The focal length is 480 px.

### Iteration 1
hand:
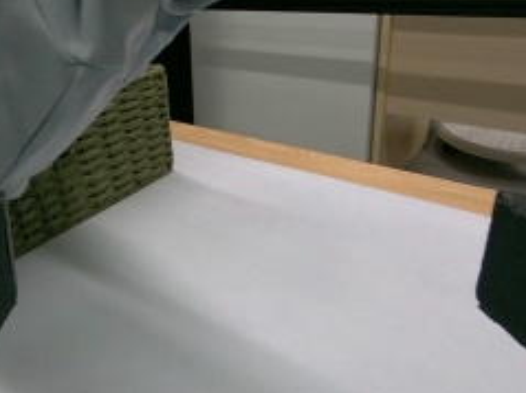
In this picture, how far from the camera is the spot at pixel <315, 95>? Roughly 159.3 cm
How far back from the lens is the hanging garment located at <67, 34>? Roughly 19.7 cm

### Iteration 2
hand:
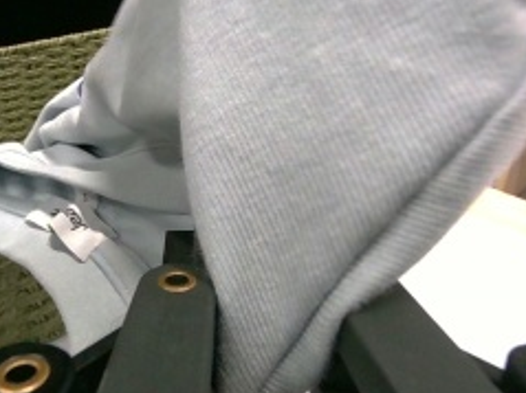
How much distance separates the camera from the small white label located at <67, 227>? Roughly 15.4 cm
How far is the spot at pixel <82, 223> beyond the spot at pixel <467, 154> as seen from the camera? Roughly 8.7 cm
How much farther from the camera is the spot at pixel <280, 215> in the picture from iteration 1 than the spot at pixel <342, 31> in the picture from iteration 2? 37.3 cm
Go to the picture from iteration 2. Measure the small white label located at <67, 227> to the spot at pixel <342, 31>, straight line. Roughly 11.9 cm
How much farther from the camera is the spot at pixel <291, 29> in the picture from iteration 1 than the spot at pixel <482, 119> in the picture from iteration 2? 146.2 cm
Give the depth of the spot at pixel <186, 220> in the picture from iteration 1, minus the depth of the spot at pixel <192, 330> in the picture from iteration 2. 37.5 cm
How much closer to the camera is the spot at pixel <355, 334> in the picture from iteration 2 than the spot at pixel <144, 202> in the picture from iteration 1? 40.3 cm
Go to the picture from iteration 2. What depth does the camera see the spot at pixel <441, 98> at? Roughly 6.7 cm
